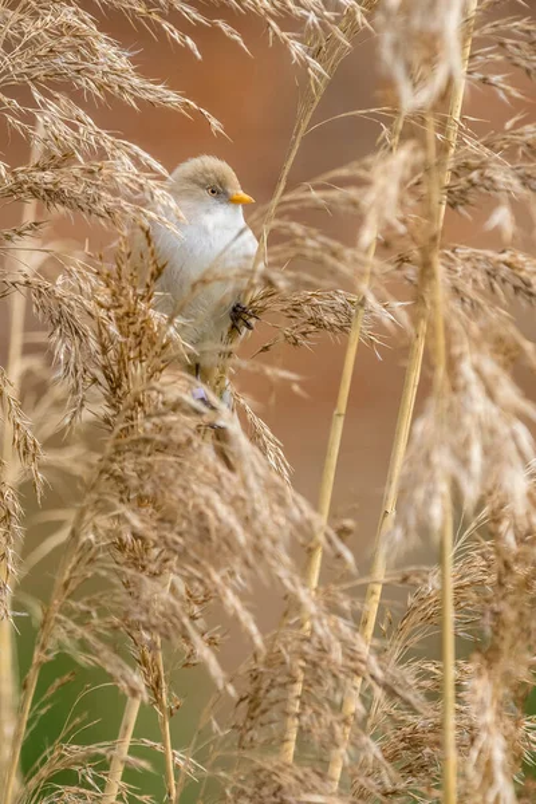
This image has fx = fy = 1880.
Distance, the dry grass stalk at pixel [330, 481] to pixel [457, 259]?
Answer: Approximately 4.4 inches.
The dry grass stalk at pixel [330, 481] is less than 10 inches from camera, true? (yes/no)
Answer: No.
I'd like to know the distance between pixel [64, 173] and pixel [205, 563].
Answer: Best guess: 6.0 inches.
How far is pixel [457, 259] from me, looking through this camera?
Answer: 21.6 inches from the camera.
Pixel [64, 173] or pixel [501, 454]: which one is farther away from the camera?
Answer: It's pixel [64, 173].
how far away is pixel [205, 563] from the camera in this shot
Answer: Somewhere near 21.5 inches.
